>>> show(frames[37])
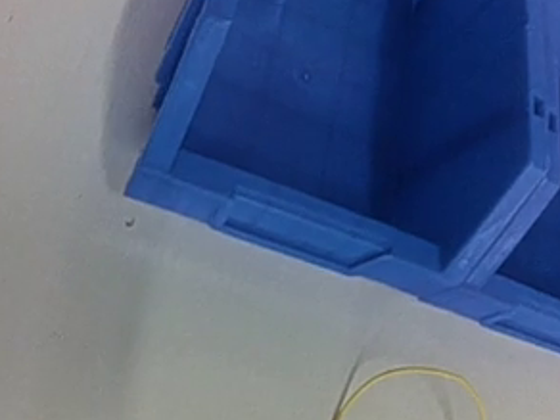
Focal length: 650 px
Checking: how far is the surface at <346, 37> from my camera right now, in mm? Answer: 384 mm
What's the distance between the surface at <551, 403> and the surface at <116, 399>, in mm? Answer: 262 mm
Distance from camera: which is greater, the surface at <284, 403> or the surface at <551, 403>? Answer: the surface at <551, 403>
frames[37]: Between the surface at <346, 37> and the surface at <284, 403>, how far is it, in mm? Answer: 216 mm
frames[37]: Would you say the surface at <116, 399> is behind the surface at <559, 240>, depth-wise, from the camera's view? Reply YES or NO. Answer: NO
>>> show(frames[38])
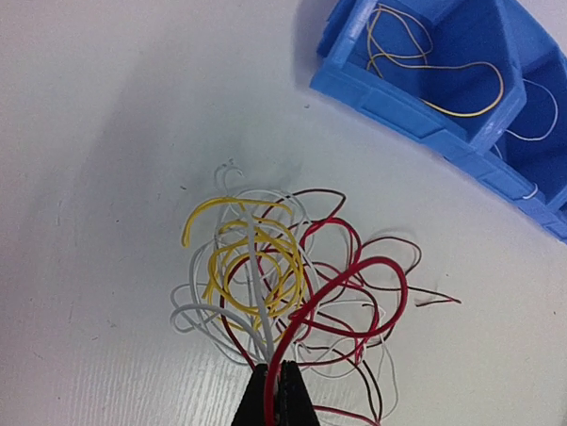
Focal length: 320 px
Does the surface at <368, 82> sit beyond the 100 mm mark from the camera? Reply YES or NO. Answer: YES
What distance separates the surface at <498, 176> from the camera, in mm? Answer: 268 mm
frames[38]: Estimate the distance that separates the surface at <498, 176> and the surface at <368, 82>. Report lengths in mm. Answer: 169 mm
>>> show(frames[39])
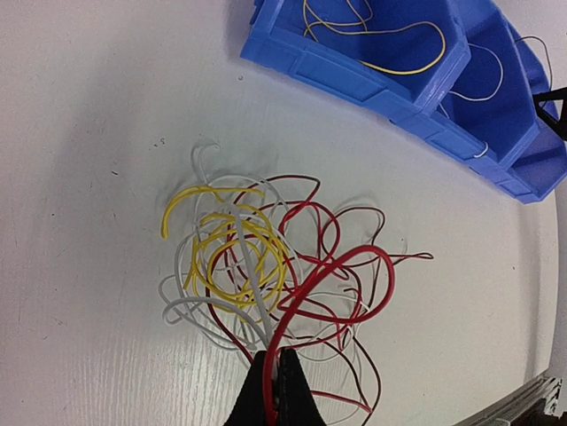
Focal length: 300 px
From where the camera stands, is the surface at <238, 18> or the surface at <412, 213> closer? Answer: the surface at <238, 18>
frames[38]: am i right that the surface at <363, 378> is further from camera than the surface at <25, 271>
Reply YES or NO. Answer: YES
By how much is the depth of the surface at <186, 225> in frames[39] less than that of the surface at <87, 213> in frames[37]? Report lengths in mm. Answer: 90 mm
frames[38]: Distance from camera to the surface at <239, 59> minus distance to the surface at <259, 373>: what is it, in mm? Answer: 166 mm
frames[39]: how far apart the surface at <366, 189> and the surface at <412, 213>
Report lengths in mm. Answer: 62 mm
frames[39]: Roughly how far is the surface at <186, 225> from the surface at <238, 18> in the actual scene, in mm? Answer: 192 mm
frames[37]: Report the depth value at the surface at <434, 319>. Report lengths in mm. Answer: 348 mm
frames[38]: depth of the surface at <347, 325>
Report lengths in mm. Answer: 237 mm
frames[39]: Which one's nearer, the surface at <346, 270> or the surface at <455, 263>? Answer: the surface at <346, 270>
